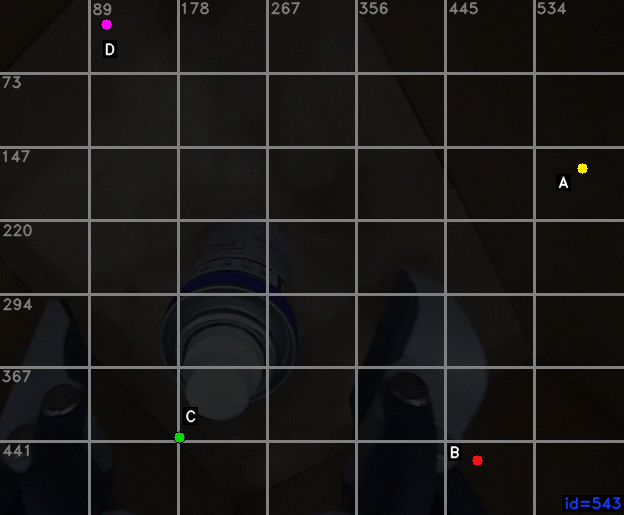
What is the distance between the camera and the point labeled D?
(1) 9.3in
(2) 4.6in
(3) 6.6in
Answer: 3
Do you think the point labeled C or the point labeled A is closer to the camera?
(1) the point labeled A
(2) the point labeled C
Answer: 1
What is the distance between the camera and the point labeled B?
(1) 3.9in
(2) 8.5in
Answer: 2
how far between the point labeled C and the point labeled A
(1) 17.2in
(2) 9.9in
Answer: 2
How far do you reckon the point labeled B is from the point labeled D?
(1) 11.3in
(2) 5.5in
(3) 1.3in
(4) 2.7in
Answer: 1
